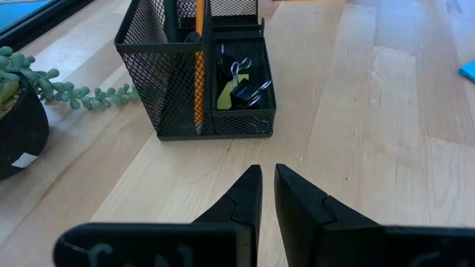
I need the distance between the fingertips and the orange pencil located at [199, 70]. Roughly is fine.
9 cm
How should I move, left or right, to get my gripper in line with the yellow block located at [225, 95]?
Left
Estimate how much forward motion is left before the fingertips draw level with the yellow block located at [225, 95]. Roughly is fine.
13 cm
